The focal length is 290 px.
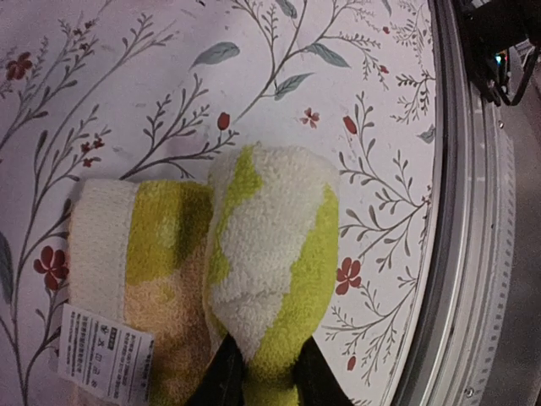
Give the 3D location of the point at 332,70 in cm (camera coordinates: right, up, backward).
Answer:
(3.7, 7.3, -15.0)

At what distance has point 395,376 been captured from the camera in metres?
0.149

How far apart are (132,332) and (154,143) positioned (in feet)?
0.234

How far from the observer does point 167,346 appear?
86mm

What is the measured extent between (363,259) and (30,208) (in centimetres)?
15.3

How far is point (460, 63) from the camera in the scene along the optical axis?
0.227m

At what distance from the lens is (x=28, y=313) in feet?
0.255

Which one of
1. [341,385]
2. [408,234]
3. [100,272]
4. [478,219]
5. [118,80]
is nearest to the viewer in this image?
[100,272]

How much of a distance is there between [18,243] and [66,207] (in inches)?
1.00

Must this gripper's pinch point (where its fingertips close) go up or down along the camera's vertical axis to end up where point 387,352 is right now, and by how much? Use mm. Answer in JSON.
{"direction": "down", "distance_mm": 38}

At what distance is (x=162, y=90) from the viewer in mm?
111

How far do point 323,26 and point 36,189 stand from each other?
0.173m

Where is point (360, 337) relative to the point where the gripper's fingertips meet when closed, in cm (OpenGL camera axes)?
(4.9, -2.1, -4.2)

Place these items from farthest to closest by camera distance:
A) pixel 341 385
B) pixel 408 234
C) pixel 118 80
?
pixel 408 234 → pixel 341 385 → pixel 118 80

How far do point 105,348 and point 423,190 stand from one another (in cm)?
19.0

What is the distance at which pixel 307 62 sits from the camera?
143 millimetres

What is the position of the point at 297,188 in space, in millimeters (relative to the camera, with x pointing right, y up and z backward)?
(8, 3, -77)

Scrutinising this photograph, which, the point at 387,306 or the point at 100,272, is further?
the point at 387,306

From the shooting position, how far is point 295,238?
7.6 cm

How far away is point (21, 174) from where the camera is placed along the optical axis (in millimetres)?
83

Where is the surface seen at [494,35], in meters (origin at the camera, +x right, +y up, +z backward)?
(0.263, 0.190, -0.226)

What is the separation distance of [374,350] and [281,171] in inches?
4.90

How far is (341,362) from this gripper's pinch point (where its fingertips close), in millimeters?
61

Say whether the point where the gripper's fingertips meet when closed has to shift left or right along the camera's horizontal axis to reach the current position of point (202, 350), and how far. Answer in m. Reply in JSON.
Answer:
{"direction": "left", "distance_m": 0.023}

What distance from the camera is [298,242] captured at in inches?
3.01

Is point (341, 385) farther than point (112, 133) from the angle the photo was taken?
Yes
